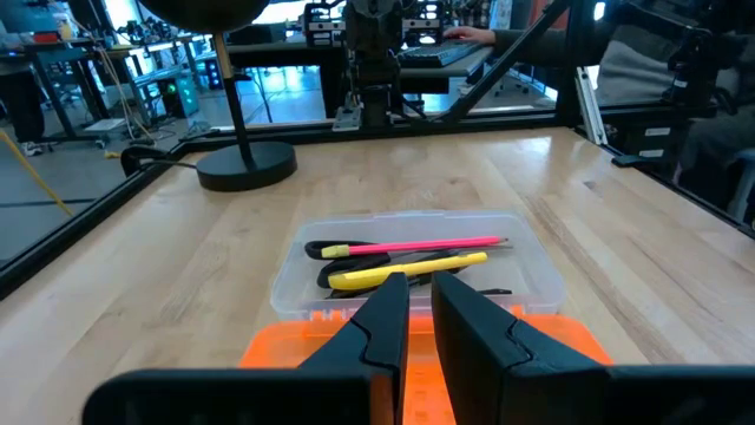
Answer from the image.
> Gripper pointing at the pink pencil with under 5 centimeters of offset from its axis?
No
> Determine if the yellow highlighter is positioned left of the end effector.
Yes
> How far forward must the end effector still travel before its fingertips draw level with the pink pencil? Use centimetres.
Approximately 21.8 centimeters
